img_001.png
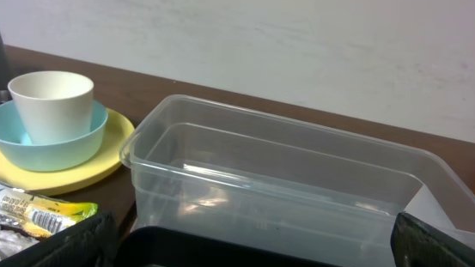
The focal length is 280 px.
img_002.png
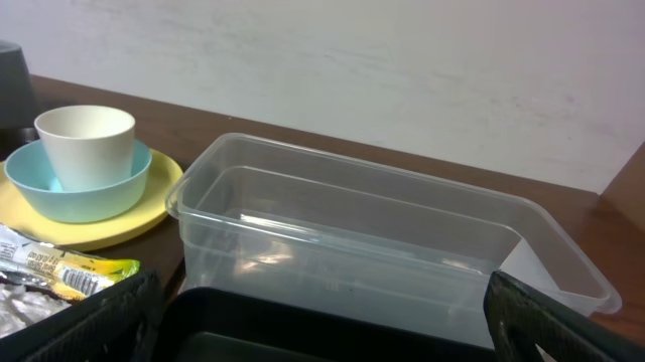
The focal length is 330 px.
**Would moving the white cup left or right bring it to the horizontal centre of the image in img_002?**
right

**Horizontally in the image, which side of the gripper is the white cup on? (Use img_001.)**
left

